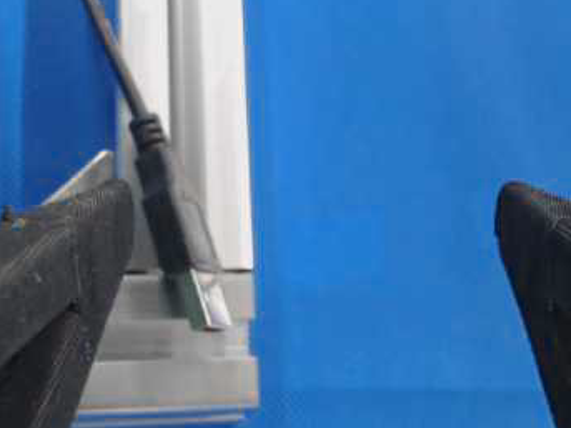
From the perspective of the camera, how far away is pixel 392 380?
0.265 meters

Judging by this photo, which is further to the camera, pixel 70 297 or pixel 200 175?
pixel 200 175

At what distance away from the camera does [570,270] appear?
0.124 metres

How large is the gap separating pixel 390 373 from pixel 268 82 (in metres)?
0.083

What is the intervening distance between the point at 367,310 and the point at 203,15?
0.276 ft

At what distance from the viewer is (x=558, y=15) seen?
311 mm

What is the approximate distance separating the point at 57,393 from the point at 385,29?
0.620ft

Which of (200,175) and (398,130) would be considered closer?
(200,175)

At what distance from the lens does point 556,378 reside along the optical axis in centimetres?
13.6

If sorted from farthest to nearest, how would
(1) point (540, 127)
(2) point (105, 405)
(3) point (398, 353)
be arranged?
(1) point (540, 127)
(3) point (398, 353)
(2) point (105, 405)

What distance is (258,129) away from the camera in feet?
0.915

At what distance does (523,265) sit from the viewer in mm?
146

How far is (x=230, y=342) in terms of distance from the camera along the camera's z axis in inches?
9.19

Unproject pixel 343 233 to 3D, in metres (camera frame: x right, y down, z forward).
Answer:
(0.015, 0.005, 0.275)

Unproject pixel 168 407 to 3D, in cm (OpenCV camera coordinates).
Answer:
(-2.5, 4.1, 22.8)

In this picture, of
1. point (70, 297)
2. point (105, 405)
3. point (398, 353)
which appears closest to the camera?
point (70, 297)

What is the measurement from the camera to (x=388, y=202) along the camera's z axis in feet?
0.919

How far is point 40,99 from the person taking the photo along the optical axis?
0.268 meters

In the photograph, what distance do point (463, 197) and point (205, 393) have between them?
9.6 centimetres

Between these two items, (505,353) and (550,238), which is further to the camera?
(505,353)

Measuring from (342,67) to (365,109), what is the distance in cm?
1.3

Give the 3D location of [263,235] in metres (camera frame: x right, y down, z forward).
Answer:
(-0.005, 0.005, 0.270)

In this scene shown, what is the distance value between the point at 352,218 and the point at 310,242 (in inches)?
0.52
